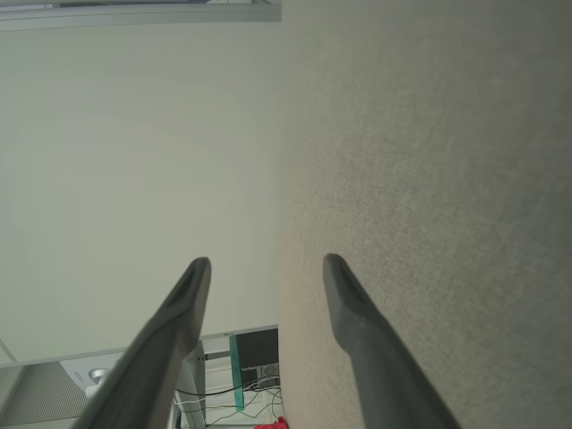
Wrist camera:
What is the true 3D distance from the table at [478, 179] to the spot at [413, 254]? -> 0.05 metres
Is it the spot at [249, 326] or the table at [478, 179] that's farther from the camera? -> the spot at [249, 326]
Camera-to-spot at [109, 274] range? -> 0.82 metres
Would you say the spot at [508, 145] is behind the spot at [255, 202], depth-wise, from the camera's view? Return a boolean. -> false
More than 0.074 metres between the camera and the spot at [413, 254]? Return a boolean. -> true
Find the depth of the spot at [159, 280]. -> 0.87 metres
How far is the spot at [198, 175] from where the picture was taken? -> 0.76 metres
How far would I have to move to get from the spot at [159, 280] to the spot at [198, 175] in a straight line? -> 0.36 metres
